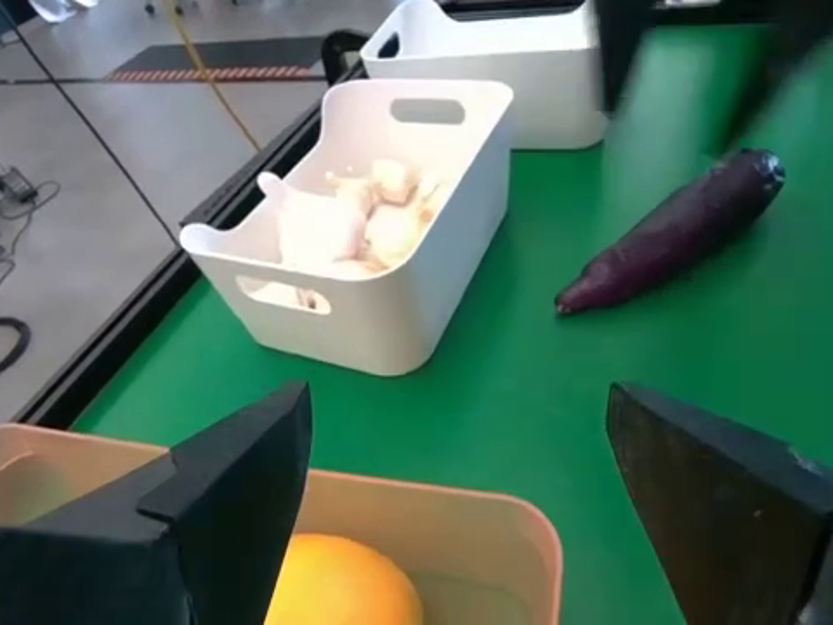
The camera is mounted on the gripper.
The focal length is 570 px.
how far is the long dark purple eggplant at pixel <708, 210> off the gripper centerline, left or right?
Right 157 mm.
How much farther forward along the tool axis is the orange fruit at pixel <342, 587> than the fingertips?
53 mm.
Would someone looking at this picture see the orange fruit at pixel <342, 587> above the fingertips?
No.
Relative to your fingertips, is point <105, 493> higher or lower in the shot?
Lower.
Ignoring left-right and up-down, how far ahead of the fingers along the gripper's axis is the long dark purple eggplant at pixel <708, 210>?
221 mm.
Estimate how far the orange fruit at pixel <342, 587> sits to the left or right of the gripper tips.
Left 34 mm.
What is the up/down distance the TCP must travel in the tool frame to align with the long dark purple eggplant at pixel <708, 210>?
Up 5 mm.
